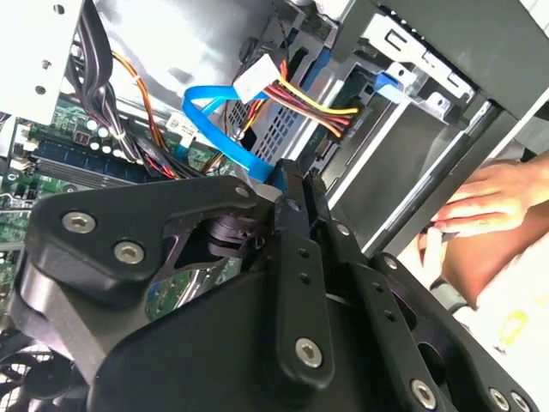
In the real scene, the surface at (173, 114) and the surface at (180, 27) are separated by 7.7cm, point to point.
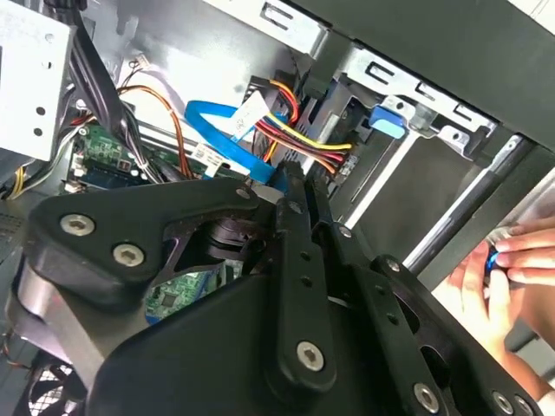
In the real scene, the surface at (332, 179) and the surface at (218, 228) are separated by 8.6cm, point to point.
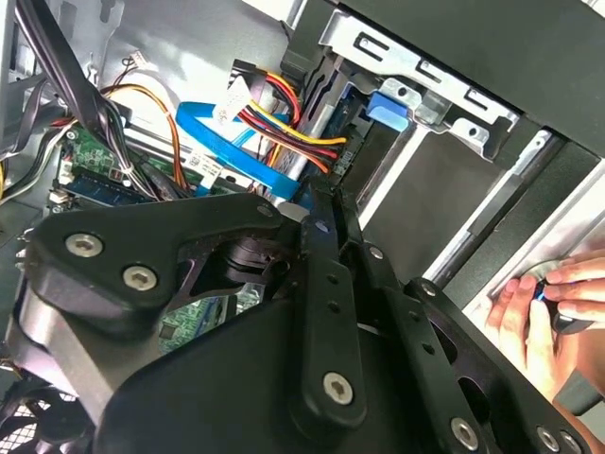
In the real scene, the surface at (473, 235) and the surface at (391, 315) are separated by 9.8cm, point to point.
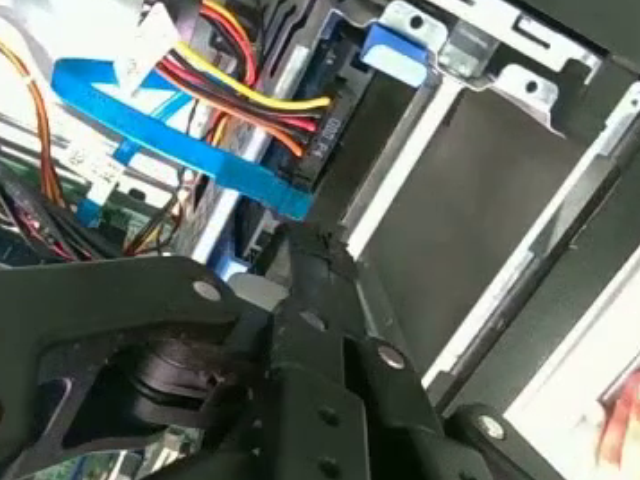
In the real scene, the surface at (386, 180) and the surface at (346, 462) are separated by 13.0cm, point to point.
